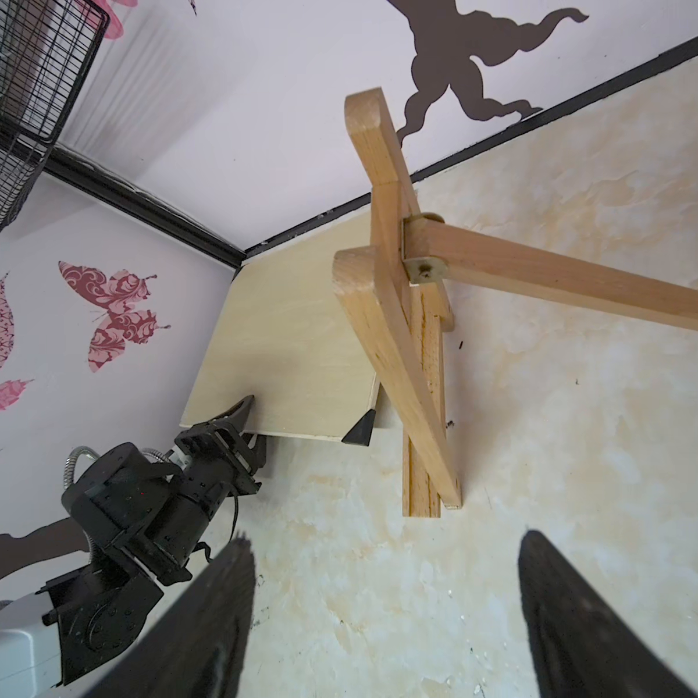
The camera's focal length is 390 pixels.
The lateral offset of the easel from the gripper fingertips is 1.5 centimeters right.
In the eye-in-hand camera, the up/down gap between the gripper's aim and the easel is 4.3 centimeters up.
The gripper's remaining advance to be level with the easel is 9.6 centimeters.
